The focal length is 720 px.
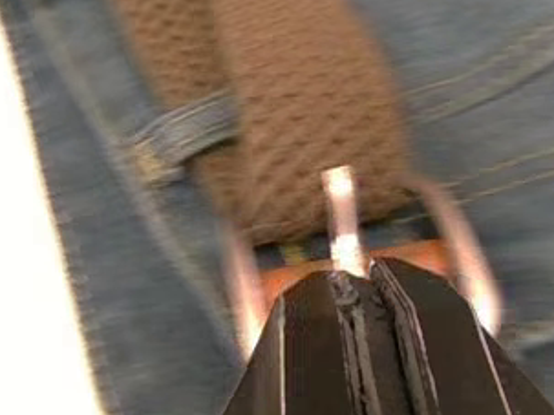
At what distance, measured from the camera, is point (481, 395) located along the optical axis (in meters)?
0.063

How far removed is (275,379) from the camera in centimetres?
6.4

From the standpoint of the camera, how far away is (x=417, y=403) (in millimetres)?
63

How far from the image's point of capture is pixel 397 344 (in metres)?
0.071

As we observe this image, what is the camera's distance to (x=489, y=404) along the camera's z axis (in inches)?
2.44

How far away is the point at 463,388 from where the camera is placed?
0.063 m
